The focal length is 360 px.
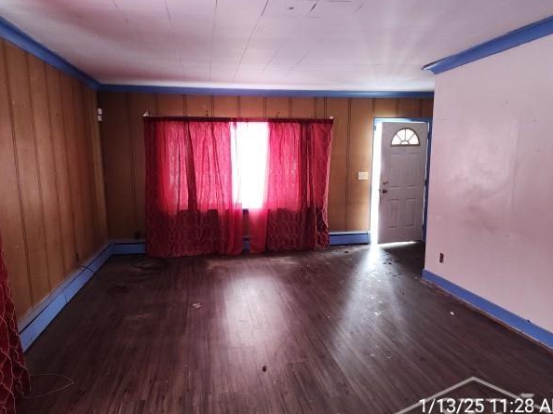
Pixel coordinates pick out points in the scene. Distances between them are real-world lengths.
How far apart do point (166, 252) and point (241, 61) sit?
2830mm

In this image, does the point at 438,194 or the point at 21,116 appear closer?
the point at 21,116

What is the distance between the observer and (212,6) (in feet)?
7.58

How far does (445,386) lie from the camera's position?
7.31 feet

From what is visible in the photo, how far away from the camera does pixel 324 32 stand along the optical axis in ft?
9.27

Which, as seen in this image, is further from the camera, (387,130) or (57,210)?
(387,130)

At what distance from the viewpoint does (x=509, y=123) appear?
3005 millimetres

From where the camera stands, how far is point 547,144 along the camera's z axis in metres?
2.68

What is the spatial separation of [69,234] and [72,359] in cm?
161

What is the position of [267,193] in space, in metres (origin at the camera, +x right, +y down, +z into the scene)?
(-0.13, -0.19, 5.37)

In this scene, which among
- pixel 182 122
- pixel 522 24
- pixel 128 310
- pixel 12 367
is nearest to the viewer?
pixel 12 367

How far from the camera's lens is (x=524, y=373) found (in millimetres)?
2359

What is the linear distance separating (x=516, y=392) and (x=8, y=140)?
3.79 m

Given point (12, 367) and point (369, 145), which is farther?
point (369, 145)

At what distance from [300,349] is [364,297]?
1.26m

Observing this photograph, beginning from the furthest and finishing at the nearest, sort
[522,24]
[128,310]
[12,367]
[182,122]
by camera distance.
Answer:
1. [182,122]
2. [128,310]
3. [522,24]
4. [12,367]

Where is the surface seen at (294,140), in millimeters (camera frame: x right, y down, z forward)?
(270, -985, 5373)

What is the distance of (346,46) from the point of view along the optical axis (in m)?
3.20

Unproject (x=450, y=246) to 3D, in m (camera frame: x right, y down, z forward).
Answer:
(1.79, 0.41, 3.72)

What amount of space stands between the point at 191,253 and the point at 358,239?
2710 millimetres

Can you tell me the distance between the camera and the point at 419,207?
19.5 ft

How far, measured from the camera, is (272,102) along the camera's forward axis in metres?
5.40

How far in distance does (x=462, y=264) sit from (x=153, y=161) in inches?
158
